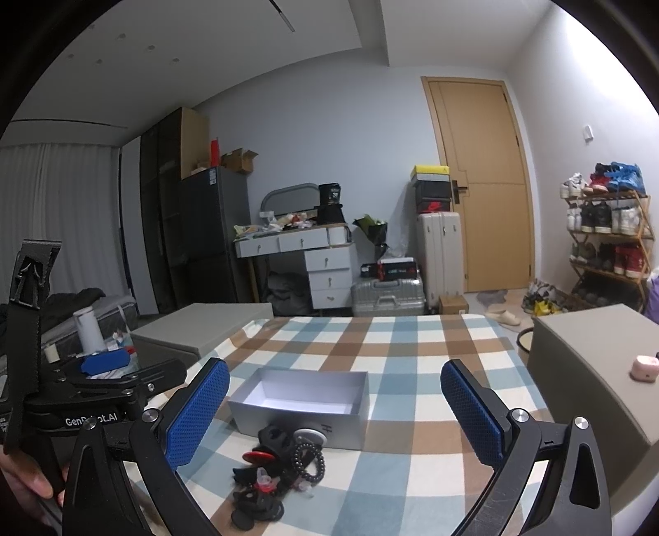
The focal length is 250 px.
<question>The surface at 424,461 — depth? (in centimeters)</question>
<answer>roughly 23.6 centimeters</answer>
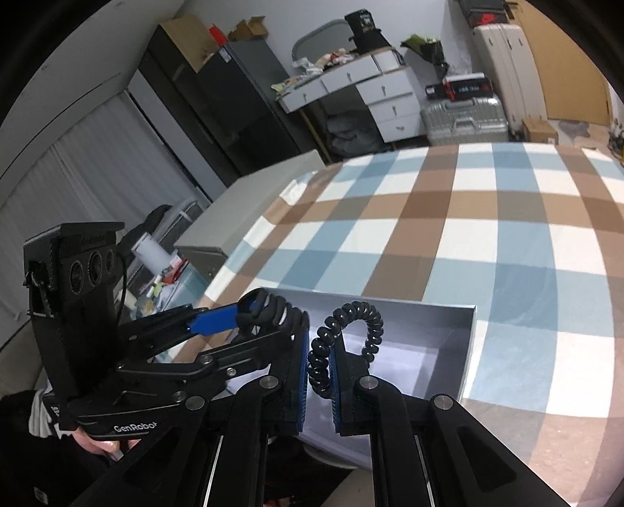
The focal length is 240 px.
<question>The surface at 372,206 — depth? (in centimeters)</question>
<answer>roughly 35.0 centimeters</answer>
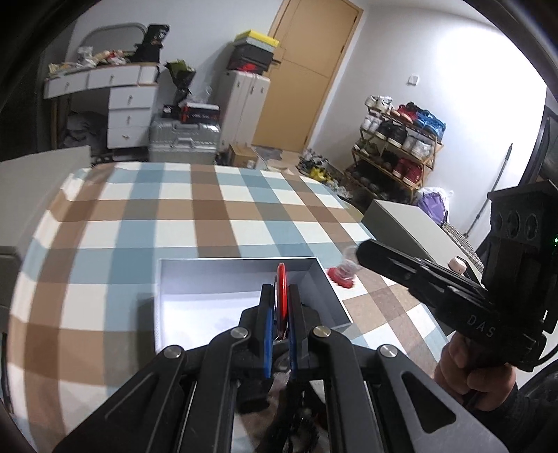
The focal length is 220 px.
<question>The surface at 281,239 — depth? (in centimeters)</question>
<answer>roughly 37.4 centimeters</answer>
